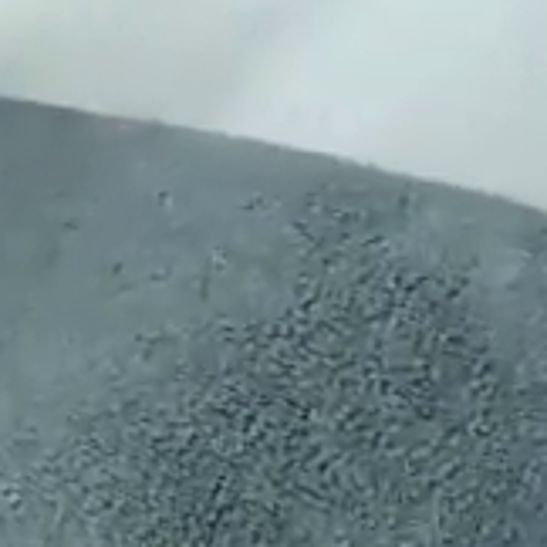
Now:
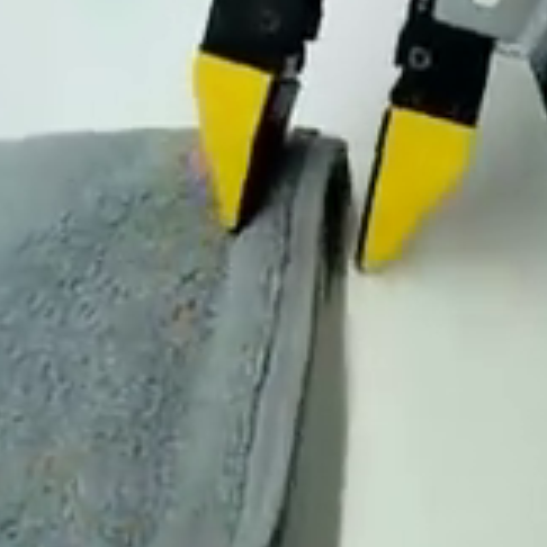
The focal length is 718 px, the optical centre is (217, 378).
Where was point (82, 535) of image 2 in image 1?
out of view
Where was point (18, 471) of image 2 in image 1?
out of view
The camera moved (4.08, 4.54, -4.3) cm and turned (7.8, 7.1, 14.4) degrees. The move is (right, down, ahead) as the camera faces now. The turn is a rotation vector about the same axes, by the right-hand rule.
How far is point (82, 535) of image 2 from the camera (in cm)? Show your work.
Match in image 1: out of view, so can't triangulate
Depth by eye ≈ 14.0 cm
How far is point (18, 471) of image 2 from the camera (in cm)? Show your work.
Match in image 1: out of view, so can't triangulate
Depth by eye ≈ 15.1 cm
